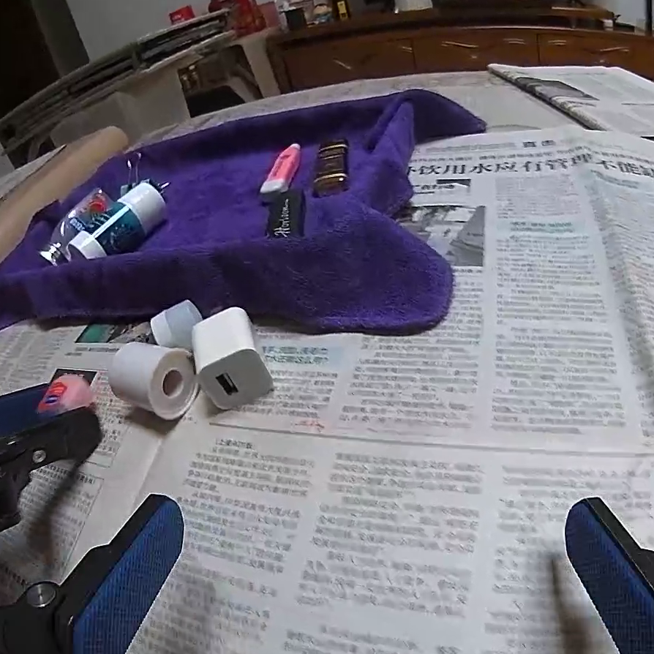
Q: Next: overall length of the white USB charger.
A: Roughly 3.7cm.
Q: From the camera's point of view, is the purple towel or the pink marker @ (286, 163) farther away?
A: The pink marker.
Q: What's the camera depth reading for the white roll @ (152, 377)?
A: Roughly 15.7cm.
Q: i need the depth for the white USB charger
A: Roughly 16.5cm.
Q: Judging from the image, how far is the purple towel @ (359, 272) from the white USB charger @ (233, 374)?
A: Roughly 6.7cm.
